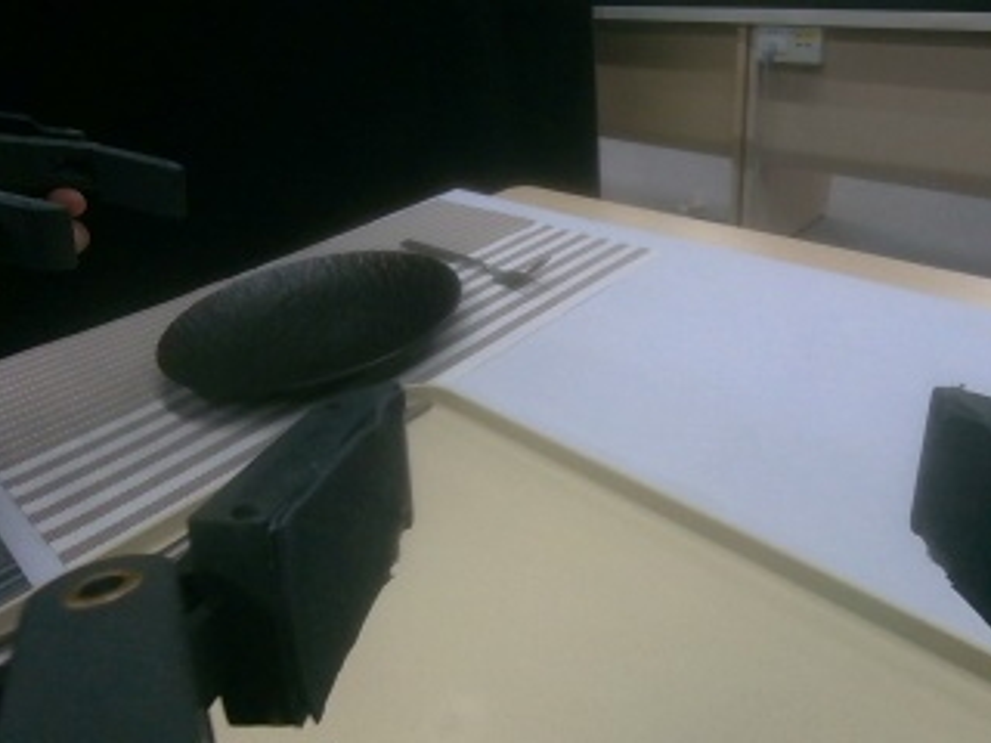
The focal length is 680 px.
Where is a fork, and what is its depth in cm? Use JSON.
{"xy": [478, 261], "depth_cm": 58.9}
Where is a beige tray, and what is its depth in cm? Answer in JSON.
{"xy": [596, 605], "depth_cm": 28.1}
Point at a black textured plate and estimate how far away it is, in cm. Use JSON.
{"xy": [308, 317], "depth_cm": 51.9}
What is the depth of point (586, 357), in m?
0.456
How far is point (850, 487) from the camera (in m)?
0.337
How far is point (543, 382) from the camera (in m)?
0.435
